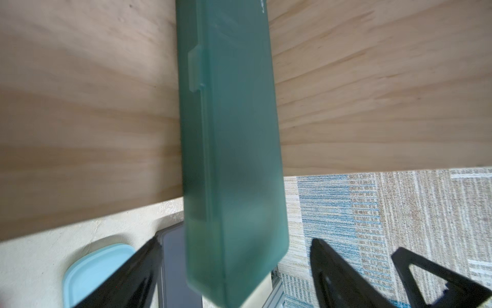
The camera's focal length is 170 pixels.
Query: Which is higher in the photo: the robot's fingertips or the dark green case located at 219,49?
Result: The dark green case located at 219,49 is higher in the photo.
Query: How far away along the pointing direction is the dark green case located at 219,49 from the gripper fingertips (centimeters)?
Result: 3.5 centimeters ahead.
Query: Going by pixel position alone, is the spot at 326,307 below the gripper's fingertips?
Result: Yes.
